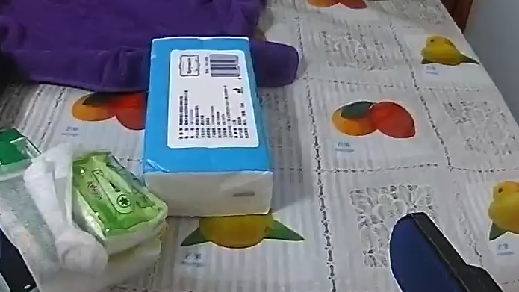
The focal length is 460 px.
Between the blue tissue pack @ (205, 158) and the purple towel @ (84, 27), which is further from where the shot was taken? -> the purple towel
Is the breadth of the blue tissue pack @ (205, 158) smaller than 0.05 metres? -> no
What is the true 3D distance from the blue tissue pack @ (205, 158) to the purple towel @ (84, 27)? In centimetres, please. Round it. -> ~29 centimetres
